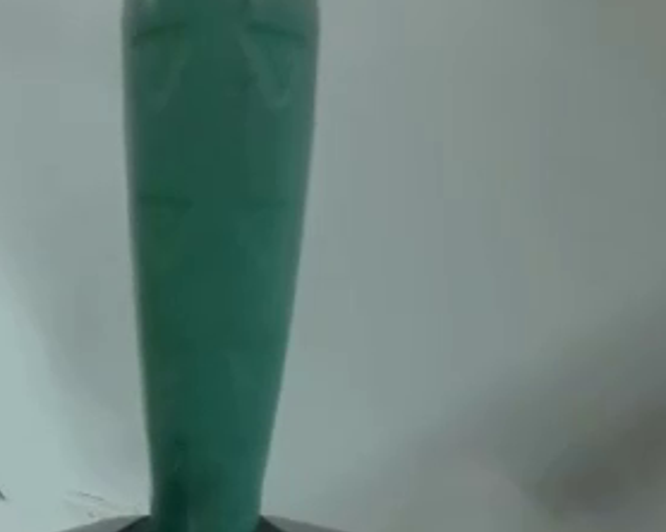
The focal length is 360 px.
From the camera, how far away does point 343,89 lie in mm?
140

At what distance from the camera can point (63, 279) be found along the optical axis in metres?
0.162

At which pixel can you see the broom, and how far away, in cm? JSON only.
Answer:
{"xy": [219, 221], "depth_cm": 5.2}

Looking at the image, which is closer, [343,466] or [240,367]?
[240,367]

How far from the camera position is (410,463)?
20.3 cm

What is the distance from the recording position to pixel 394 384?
18.3cm

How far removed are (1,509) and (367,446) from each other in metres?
0.479

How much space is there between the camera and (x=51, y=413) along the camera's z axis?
0.648 ft

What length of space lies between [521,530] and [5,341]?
0.405 m

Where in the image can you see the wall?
[595, 171]

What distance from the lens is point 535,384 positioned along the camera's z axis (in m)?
0.182

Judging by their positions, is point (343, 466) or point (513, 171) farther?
point (343, 466)

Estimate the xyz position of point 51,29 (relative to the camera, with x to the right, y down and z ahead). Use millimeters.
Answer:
(-114, -116, 123)

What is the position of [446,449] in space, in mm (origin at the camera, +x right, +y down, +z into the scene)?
(71, 102, 200)

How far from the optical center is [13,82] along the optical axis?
0.419 feet

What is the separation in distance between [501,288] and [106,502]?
34.6 centimetres

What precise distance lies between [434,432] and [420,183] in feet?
0.433

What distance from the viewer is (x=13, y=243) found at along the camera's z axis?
0.154 meters
